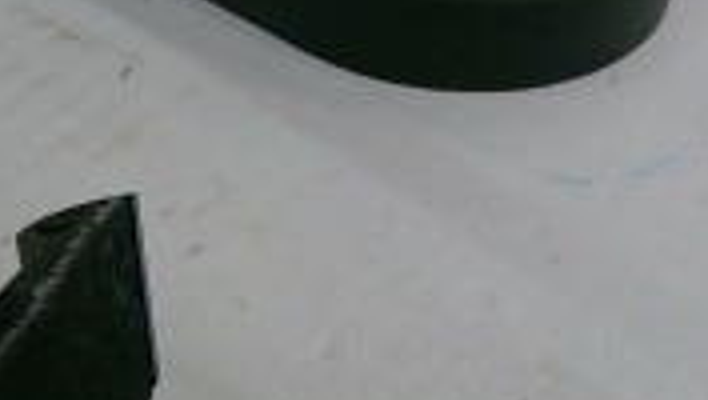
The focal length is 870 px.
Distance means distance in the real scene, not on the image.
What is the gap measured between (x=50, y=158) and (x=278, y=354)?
85 mm

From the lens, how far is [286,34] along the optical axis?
0.262 m

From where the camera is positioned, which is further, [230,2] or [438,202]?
[230,2]

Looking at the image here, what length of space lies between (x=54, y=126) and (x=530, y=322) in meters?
0.134

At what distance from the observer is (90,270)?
0.095 metres

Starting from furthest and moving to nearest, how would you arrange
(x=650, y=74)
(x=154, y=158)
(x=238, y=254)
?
1. (x=650, y=74)
2. (x=154, y=158)
3. (x=238, y=254)

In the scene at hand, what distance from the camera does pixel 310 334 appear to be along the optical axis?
0.622 ft

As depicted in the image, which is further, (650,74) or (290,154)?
(650,74)

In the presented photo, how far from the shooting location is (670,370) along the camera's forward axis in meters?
0.186

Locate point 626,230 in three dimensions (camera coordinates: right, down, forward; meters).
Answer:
(0.068, 0.008, 0.215)

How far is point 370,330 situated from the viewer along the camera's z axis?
7.51 inches

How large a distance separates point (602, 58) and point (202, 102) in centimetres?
11.6

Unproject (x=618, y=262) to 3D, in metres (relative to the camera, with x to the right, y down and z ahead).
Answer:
(0.064, 0.015, 0.207)

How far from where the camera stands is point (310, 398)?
0.178 m

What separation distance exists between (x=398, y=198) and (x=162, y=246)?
0.059 m

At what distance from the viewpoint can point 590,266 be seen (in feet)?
0.677

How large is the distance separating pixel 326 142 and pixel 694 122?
0.104 m

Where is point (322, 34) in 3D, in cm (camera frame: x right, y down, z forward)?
(-0.9, -4.6, 25.4)

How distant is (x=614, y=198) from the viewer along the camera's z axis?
0.223m

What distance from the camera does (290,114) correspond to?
24.2 centimetres

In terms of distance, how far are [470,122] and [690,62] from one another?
7.7cm

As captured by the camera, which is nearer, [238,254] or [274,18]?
[238,254]

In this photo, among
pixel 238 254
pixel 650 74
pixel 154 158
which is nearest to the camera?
pixel 238 254
